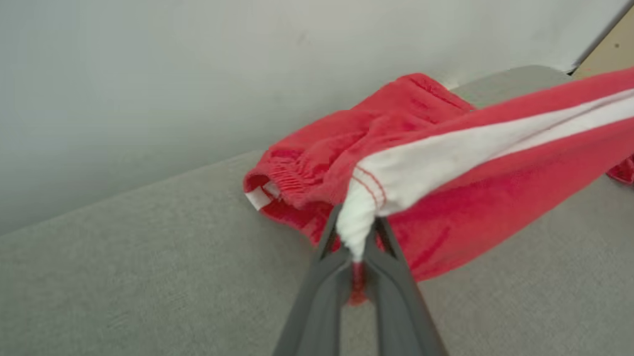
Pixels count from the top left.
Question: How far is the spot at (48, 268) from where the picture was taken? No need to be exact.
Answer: 8 in

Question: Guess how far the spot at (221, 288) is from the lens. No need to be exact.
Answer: 8 in

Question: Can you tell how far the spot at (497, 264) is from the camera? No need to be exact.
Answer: 9 in

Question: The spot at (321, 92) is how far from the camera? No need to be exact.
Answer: 21 in

